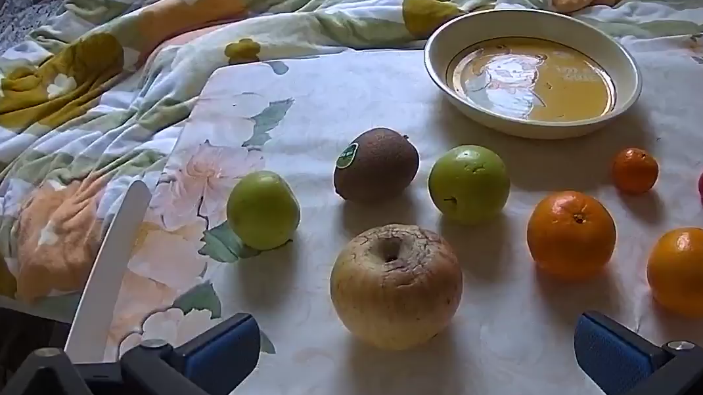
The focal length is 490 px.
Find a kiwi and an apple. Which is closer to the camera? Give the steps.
Kiwi: pixel (378, 163), depth: about 33.0 cm
Apple: pixel (396, 281), depth: about 23.8 cm
Comparison: 23.8 < 33.0
Closer to the camera: apple
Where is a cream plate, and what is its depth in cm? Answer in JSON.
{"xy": [523, 71], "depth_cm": 44.7}
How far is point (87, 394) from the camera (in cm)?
6.9
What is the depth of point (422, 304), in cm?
23.9
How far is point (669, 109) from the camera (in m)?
0.415
